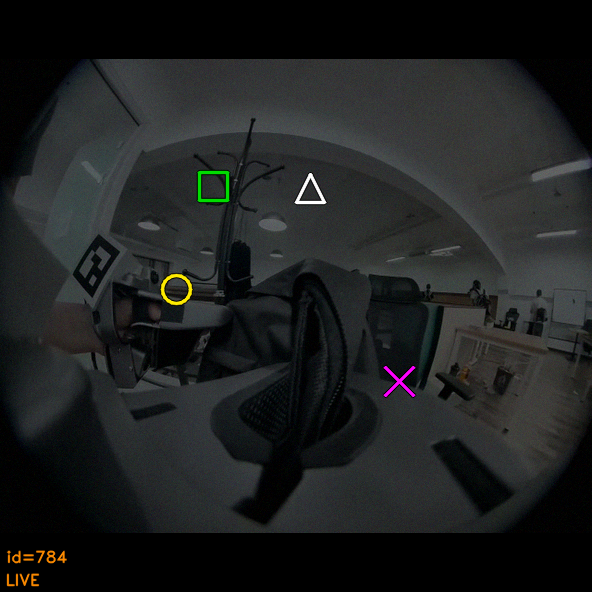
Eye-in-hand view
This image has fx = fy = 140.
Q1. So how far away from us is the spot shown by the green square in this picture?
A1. 2.4 m

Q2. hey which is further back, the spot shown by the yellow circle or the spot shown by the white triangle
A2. The spot shown by the white triangle

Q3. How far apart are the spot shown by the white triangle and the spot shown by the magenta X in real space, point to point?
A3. 3.6 m

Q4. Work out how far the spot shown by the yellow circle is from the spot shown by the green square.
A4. 3.2 m

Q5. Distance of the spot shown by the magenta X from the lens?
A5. 0.6 m

